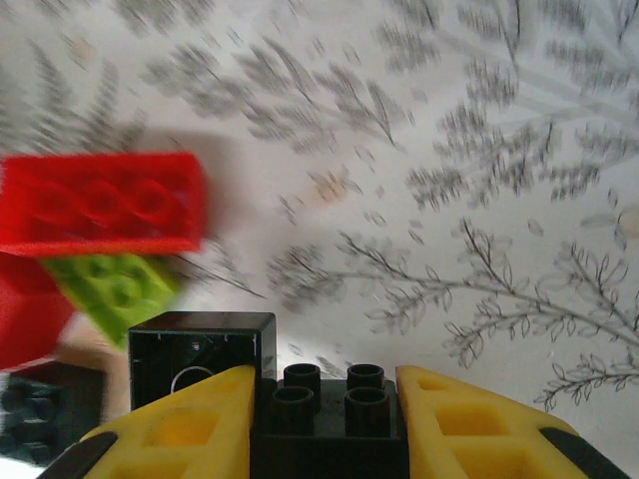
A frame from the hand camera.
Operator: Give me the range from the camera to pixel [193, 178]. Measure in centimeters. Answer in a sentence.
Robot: The distance from the camera to pixel [193, 178] is 12.9 cm.
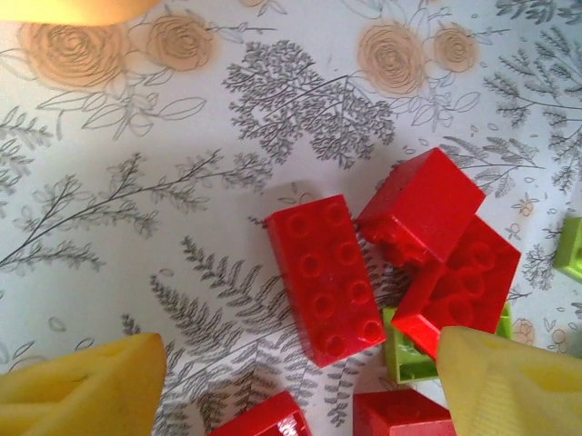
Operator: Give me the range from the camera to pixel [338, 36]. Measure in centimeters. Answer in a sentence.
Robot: The distance from the camera to pixel [338, 36] is 17.8 cm.
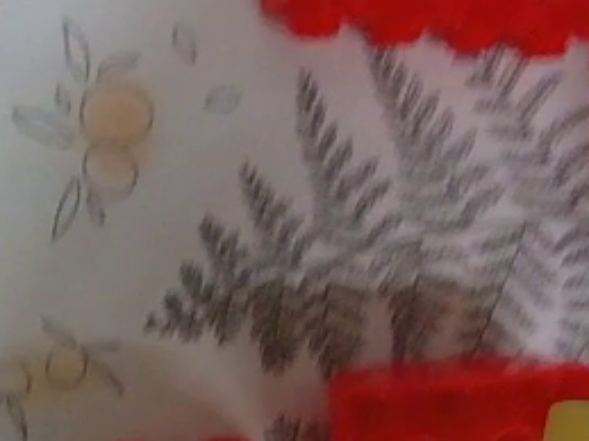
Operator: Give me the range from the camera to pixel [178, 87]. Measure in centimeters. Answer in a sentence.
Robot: The distance from the camera to pixel [178, 87] is 15.6 cm.
